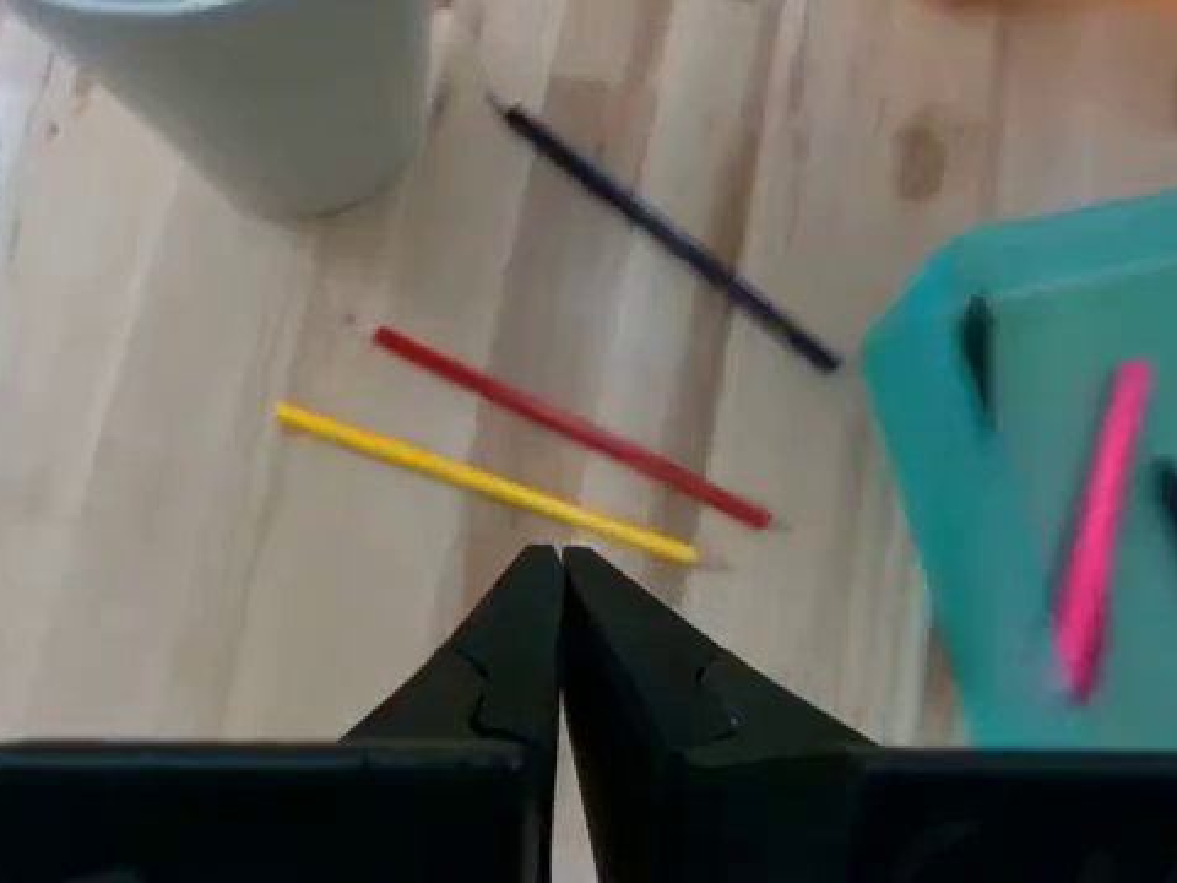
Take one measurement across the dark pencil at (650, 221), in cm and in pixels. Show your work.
Physical size ≈ 17.3 cm
Opposite edges: (489, 96), (838, 367)
Size in pixels = √((838 − 489)² + (367 − 96)²) = 442 px
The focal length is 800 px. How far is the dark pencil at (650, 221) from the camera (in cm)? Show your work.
Distance from the camera = focal length × physical size / size in pixels = 800 × 17.3 / 442 = 31.3 cm
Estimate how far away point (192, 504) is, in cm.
29.1
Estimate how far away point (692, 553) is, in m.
0.289
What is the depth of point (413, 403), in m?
0.298
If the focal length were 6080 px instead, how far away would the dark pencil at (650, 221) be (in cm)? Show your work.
Distance from the camera = focal length × physical size / size in pixels = 6080 × 17.3 / 442 = 238.0 cm
